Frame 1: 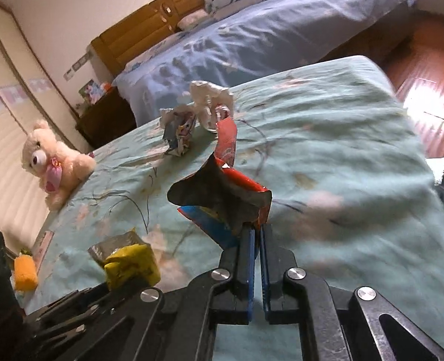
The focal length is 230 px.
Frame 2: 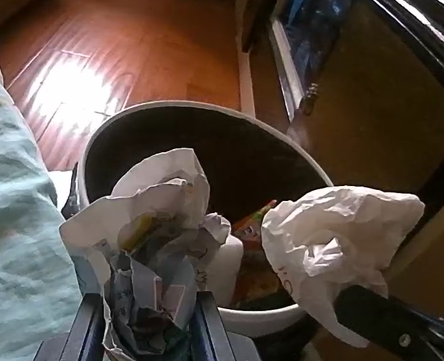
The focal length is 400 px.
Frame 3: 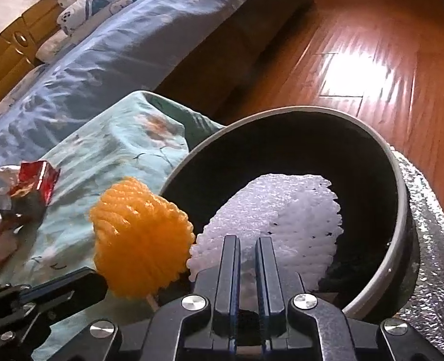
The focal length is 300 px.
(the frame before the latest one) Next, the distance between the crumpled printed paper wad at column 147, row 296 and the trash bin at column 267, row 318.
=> 13.0 cm
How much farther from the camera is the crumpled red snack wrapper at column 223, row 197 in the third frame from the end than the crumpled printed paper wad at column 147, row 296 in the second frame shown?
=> 2.5 cm
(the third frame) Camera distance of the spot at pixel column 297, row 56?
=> 122.0 cm
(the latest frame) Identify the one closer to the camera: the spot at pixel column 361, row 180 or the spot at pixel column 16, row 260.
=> the spot at pixel column 361, row 180
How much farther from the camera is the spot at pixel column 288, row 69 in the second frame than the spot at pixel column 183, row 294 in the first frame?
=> 84.4 cm
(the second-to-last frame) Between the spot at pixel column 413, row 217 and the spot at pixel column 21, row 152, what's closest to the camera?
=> the spot at pixel column 413, row 217
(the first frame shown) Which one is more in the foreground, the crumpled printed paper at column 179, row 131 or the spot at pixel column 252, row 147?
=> the spot at pixel column 252, row 147
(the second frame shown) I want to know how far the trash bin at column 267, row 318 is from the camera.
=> 21.7 cm
